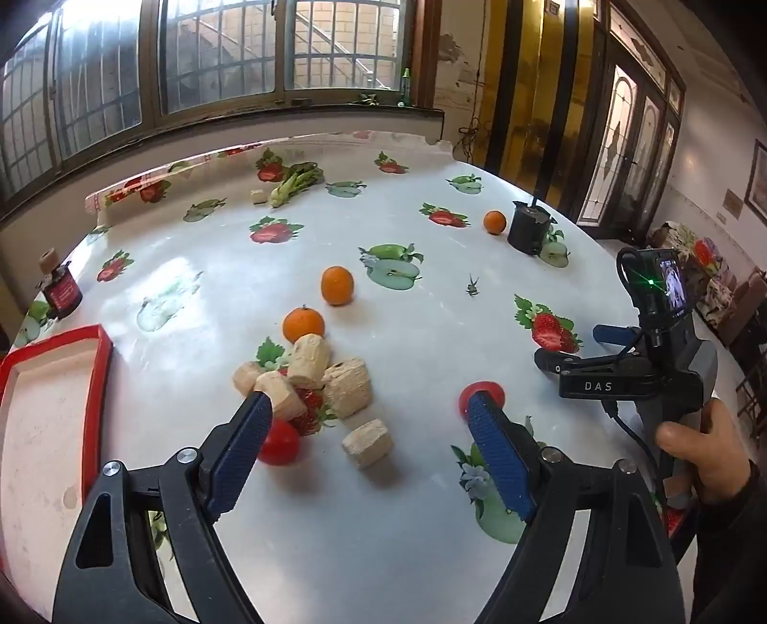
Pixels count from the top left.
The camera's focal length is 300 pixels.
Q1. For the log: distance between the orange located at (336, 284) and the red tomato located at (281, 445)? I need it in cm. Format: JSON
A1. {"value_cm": 15.1}

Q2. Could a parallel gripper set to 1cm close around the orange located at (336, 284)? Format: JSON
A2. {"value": false}

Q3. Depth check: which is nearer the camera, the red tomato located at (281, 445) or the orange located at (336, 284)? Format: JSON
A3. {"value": "red tomato"}

